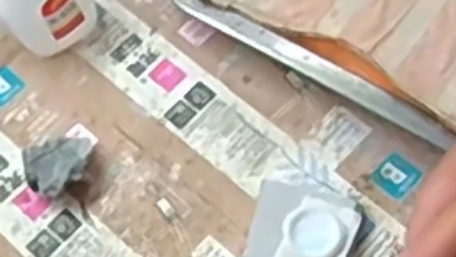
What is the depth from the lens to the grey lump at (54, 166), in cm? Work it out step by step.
Edge pixels: (22, 153), (92, 153)
Actual span parallel to the image plane ~ 3.5 cm
Apparent span = 92 - 22 = 70 px
Focal length ~ 830 px
Depth = focal length * actual span / apparent span = 830 * 3.5 / 70 = 41.5 cm
